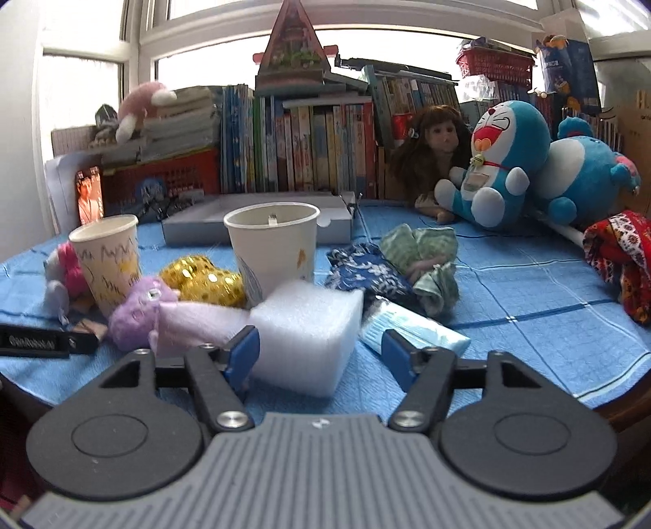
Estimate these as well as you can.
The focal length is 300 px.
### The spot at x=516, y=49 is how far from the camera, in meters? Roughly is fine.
Roughly 0.54 meters.

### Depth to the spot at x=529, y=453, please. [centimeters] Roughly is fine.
About 4 centimeters from the camera.

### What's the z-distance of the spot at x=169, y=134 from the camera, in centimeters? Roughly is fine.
The spot at x=169, y=134 sits about 60 centimeters away.

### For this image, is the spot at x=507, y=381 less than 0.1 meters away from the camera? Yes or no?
yes

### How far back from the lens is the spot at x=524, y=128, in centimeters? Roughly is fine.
36 centimeters.

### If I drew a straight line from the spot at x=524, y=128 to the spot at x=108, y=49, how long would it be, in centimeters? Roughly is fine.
Just about 108 centimeters.

